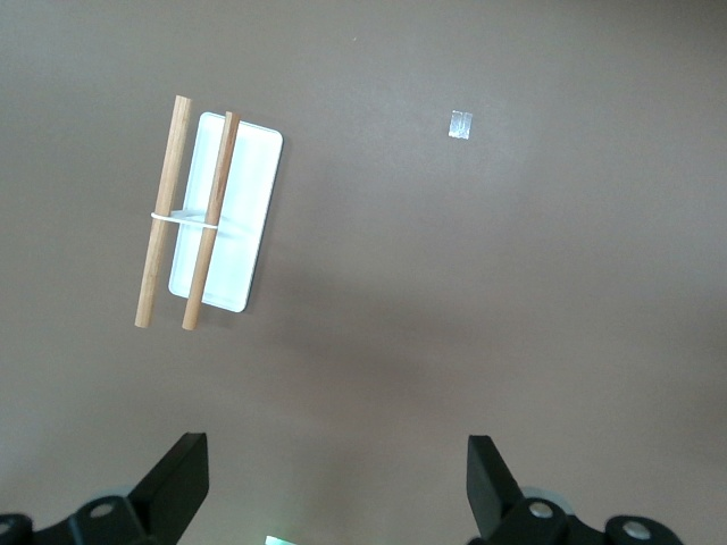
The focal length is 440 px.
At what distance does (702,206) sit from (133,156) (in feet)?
2.340

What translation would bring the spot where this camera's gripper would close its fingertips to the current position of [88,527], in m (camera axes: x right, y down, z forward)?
(-0.052, -0.007, -0.067)

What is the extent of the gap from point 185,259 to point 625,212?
22.10 inches

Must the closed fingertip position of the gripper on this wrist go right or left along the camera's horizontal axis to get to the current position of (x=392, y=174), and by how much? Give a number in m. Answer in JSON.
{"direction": "right", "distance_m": 0.042}

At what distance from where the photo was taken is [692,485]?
0.597 meters

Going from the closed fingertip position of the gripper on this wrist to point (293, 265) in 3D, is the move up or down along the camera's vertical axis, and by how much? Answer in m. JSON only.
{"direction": "up", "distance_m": 0.078}

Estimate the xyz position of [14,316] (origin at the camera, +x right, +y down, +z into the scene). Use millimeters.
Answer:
(-496, 55, 613)

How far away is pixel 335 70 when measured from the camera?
52.9cm

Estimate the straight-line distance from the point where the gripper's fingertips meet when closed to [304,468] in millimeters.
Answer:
517

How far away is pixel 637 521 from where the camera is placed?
0.098 m

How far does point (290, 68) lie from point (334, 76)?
5.5 centimetres

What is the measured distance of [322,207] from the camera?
56.0 centimetres

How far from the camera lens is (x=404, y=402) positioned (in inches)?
23.66

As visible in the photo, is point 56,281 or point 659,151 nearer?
point 659,151

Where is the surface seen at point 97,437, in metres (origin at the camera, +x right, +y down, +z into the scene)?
(-0.397, 0.236, 0.641)

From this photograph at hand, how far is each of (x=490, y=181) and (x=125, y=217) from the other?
1.553 ft

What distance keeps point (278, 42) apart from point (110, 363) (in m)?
0.488

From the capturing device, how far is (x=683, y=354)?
1.858 ft

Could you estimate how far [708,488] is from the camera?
597mm

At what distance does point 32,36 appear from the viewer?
1.783 feet

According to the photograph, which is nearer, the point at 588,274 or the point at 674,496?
the point at 588,274

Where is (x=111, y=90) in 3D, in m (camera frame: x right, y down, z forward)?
(-0.321, -0.236, 0.549)

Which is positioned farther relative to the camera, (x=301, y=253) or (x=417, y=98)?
(x=301, y=253)

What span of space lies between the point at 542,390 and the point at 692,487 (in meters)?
0.252

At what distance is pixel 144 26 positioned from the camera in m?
0.533
